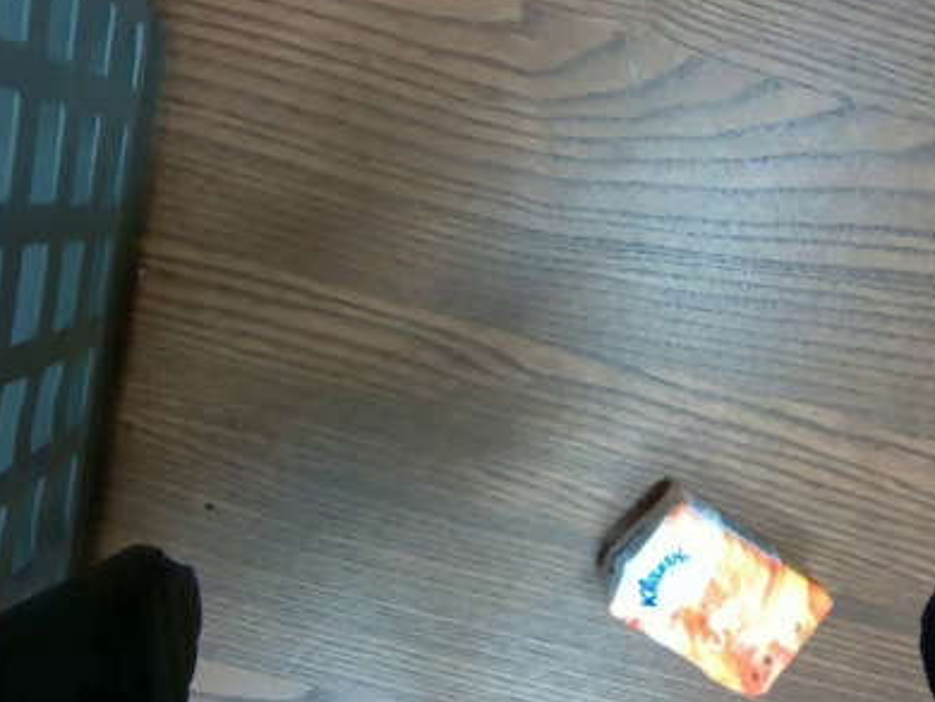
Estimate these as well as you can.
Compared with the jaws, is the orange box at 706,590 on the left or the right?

right

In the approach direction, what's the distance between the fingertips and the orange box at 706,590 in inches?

5.8

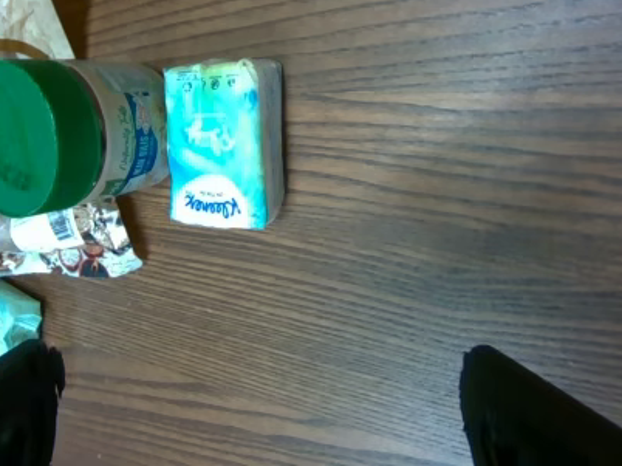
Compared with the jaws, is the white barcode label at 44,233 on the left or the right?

left

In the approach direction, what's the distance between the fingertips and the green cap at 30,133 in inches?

4.5

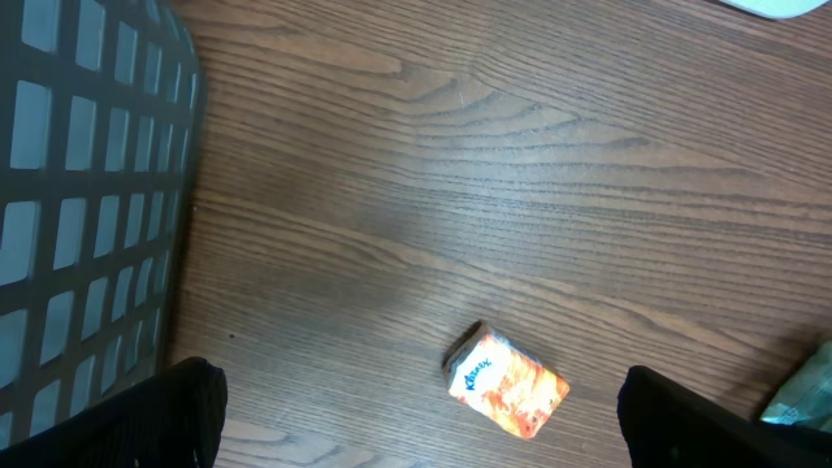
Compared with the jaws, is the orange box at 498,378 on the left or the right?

right

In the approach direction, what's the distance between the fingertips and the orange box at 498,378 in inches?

5.9

